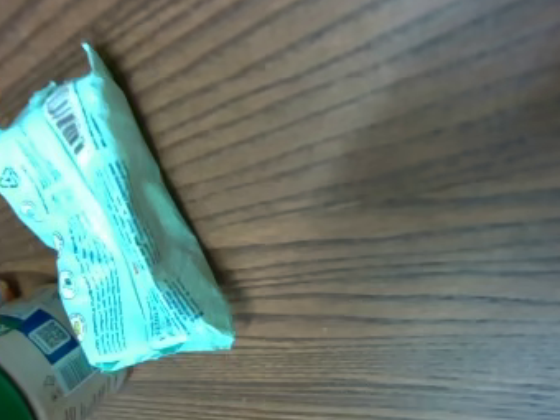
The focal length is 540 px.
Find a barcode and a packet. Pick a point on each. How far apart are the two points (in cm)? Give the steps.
Barcode: pixel (58, 104), depth ≈ 19.5 cm
Packet: pixel (70, 167), depth ≈ 20.4 cm
Difference across the image ≈ 2.1 cm
Depth difference = 20.4 − 19.5 = 0.9 cm
Straight-line distance = √(difference across the image² + depth difference²) = √(2.1² + 0.9²) = 2.3 cm
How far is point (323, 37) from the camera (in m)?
0.164
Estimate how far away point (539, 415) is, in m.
0.186
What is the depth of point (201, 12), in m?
0.178
